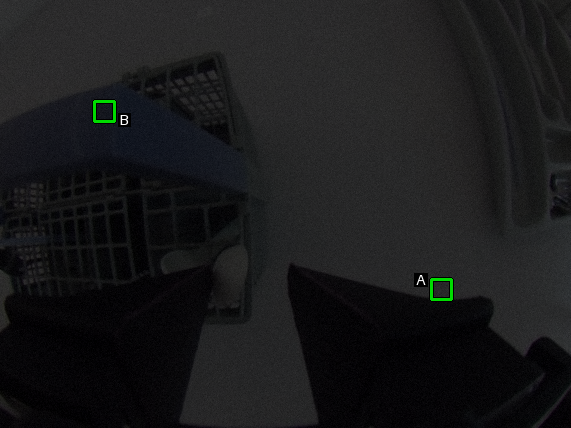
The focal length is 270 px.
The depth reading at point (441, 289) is 9 inches.
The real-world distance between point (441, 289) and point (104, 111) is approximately 12 inches.
